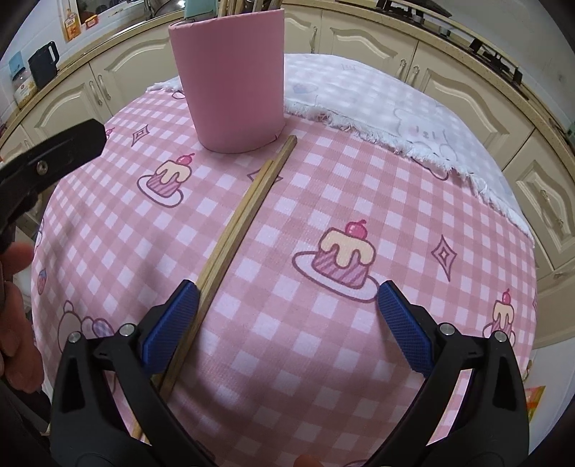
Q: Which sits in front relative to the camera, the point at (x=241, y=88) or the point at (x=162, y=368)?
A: The point at (x=162, y=368).
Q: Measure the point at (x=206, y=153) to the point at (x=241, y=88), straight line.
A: About 0.069 meters.
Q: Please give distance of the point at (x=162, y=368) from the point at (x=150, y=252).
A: About 0.086 meters.
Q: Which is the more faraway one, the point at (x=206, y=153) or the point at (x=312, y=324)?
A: The point at (x=206, y=153).
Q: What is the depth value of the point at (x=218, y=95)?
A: About 0.120 meters.
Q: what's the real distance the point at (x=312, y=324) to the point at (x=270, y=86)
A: About 0.153 meters.
